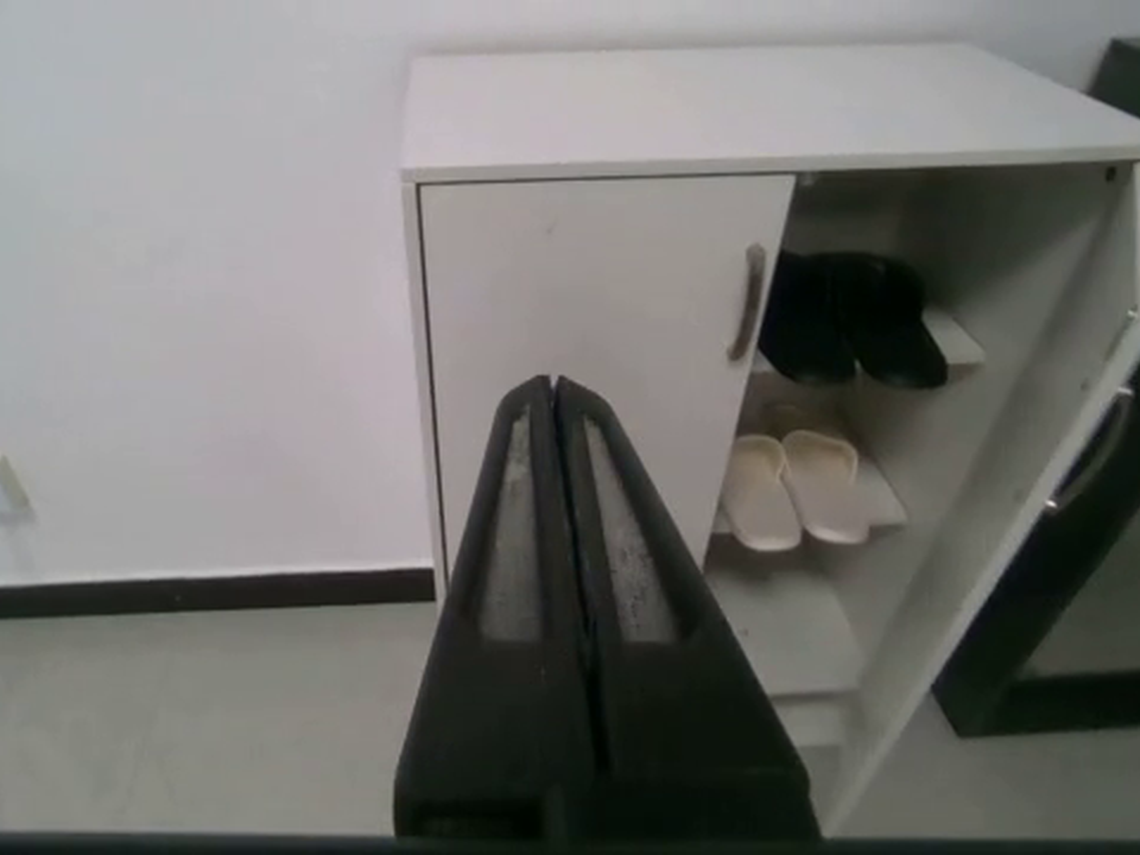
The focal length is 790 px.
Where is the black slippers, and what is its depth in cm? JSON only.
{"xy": [849, 314], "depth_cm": 70.3}
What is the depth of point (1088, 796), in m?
0.958
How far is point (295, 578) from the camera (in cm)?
109.4
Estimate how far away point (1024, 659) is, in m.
0.873
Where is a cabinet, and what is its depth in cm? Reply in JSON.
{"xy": [754, 108], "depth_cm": 53.4}
